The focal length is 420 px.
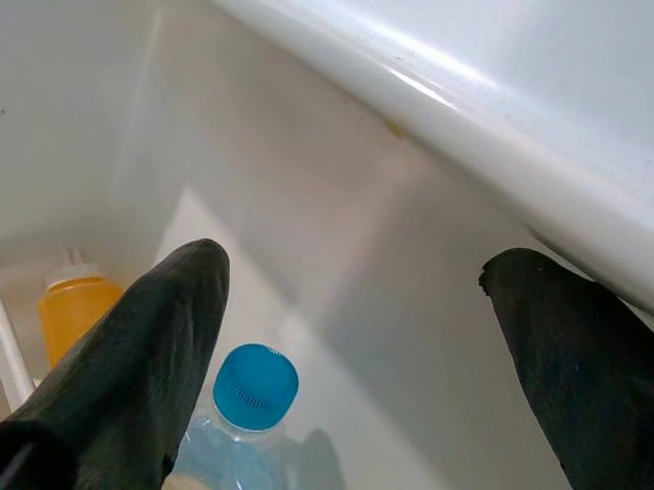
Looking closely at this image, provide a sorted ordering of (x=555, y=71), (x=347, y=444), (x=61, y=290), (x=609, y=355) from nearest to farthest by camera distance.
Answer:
(x=609, y=355) → (x=555, y=71) → (x=347, y=444) → (x=61, y=290)

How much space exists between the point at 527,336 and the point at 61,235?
29.9cm

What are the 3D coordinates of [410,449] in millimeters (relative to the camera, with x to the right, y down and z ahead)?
(35, 86, 167)

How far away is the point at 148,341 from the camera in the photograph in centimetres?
6.0

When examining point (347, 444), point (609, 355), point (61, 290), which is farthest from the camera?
point (61, 290)

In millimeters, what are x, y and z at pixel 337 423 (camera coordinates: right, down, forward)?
(6, 85, 190)

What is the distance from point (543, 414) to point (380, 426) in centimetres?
11.1

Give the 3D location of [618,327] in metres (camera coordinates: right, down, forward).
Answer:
(0.047, 0.014, 0.066)

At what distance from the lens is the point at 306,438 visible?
198mm

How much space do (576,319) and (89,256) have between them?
0.308m

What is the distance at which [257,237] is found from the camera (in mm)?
218

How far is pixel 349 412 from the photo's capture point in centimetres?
18.7

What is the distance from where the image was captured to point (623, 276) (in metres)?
0.075

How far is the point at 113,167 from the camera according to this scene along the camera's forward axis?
27.2cm

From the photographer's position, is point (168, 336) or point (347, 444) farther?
point (347, 444)

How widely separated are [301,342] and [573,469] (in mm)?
144

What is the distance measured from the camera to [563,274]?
0.079m

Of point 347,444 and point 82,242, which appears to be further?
point 82,242

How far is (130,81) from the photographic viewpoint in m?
0.250

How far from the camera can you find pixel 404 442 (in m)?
0.169

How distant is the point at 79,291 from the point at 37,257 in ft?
0.115

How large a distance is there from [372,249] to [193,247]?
0.100m
